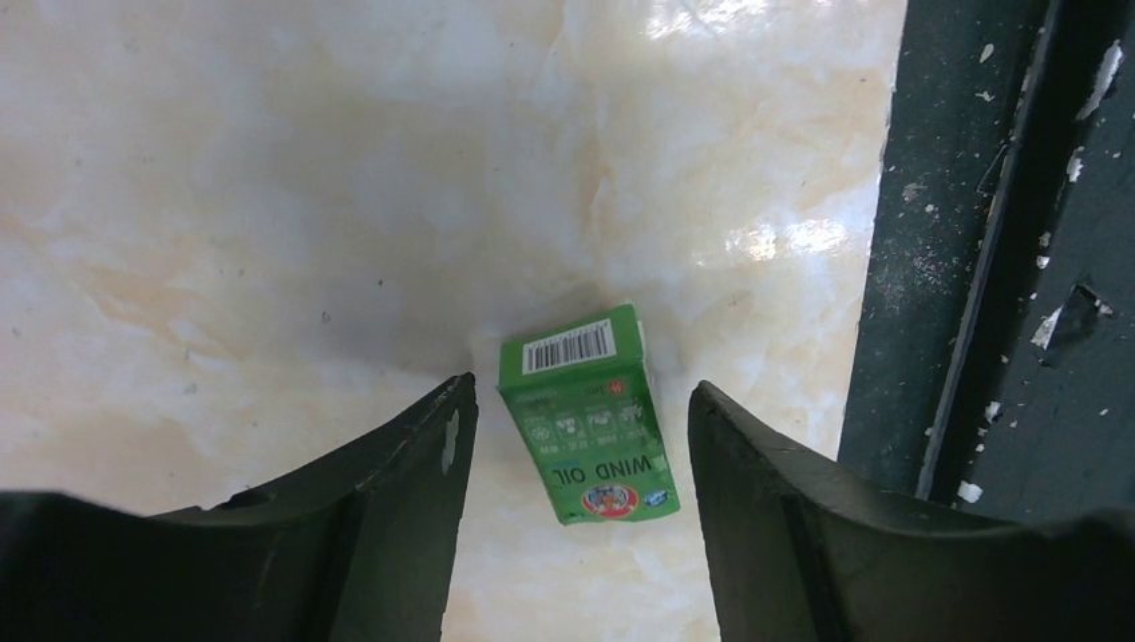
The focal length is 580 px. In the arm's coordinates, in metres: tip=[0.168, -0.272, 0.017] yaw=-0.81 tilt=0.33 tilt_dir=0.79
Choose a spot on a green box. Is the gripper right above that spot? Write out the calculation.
Green box: pixel (573, 388)
Spot straight below the gripper: (577, 396)
Gap right in the image ≈ -0.002 m
Gap up in the image ≈ 0.011 m
Image right, in the arm's axes = (cos(yaw), sin(yaw)) = (cos(-0.81), sin(-0.81)) = (0.689, -0.724)
Image up, in the arm's axes = (-sin(yaw), cos(yaw)) = (0.724, 0.689)
Move = gap right × image right + gap up × image up = -0.002 × (0.689, -0.724) + 0.011 × (0.724, 0.689) = (0.007, 0.009) m
Goal = tip + move = (0.168, -0.272) + (0.007, 0.009) = (0.175, -0.263) m
Length of the move = √(0.007² + 0.009²) = 0.011 m
Lined up (within 0.02 m)? 0.011 < 0.02, so yes
